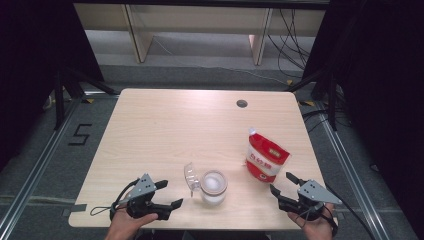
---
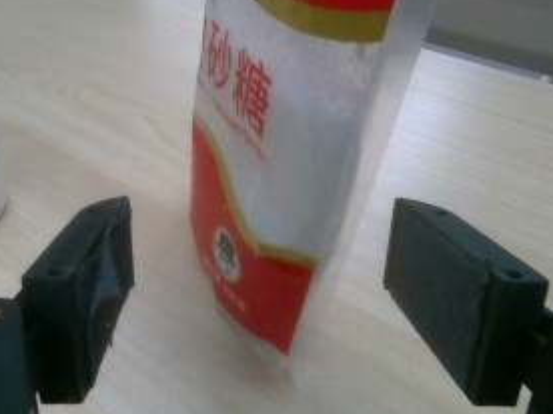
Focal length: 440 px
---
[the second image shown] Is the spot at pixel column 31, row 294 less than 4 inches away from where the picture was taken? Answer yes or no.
Yes
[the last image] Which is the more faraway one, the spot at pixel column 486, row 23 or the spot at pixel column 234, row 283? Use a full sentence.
Out of the spot at pixel column 486, row 23 and the spot at pixel column 234, row 283, the one further from the camera is the spot at pixel column 486, row 23.
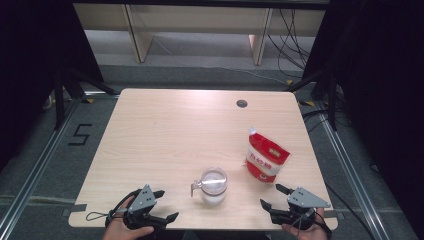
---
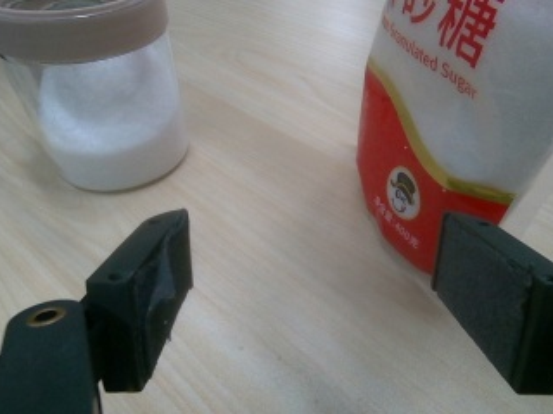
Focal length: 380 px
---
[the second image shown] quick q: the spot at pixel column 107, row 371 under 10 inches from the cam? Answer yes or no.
Yes
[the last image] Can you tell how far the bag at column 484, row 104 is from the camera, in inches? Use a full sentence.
The photo places the bag at column 484, row 104 at a depth of 4.5 inches.
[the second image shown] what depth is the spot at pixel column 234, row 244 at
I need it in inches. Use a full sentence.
Relative to the camera, the spot at pixel column 234, row 244 sits at a depth of 6.6 inches.
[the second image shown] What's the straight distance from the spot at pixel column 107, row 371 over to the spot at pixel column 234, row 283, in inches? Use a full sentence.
The spot at pixel column 107, row 371 and the spot at pixel column 234, row 283 sit about 2.5 inches from each other.
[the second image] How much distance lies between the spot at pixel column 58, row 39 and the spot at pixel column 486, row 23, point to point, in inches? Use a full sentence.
From the spot at pixel column 58, row 39 to the spot at pixel column 486, row 23 it is 43.3 inches.
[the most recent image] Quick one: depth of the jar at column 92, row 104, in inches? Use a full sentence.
Seen from the camera, the jar at column 92, row 104 lies at a depth of 6.8 inches.
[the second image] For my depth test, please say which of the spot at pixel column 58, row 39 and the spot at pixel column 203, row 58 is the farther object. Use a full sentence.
Seen from the camera, of the spot at pixel column 58, row 39 and the spot at pixel column 203, row 58 the further one is the spot at pixel column 58, row 39.
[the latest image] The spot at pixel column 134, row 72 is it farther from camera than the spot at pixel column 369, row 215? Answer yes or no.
No
